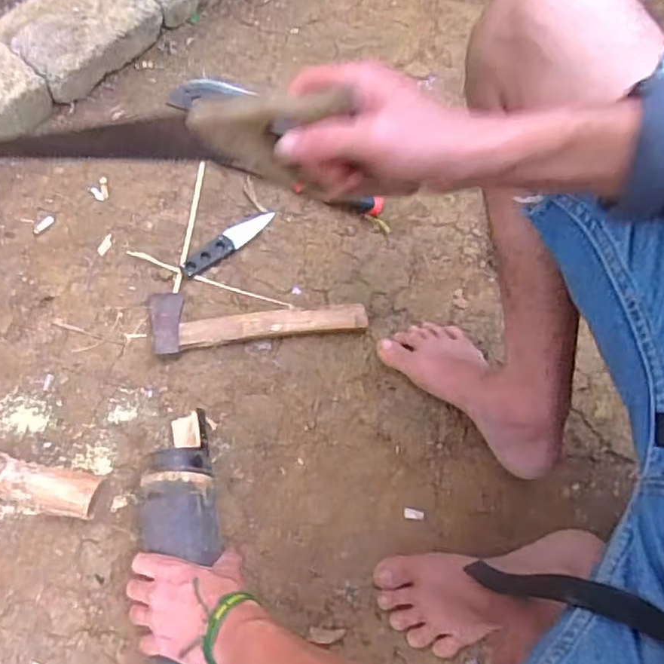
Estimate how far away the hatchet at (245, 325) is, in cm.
75.4
